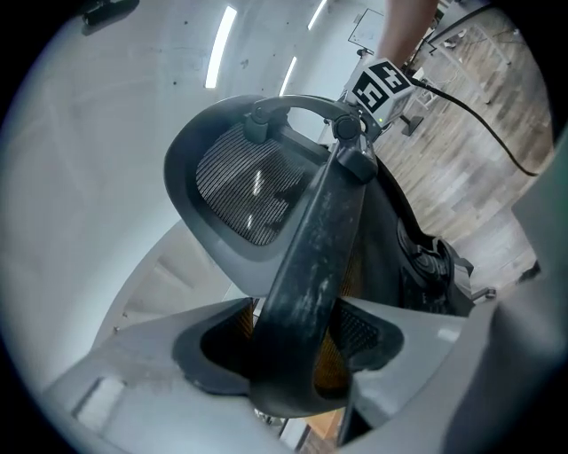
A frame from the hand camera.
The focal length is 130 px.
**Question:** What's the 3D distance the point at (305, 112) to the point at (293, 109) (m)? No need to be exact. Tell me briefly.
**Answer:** Looks like 0.4 meters.

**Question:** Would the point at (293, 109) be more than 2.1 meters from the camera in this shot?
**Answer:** Yes.

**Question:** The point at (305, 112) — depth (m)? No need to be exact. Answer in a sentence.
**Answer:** I'd estimate 3.5 meters.

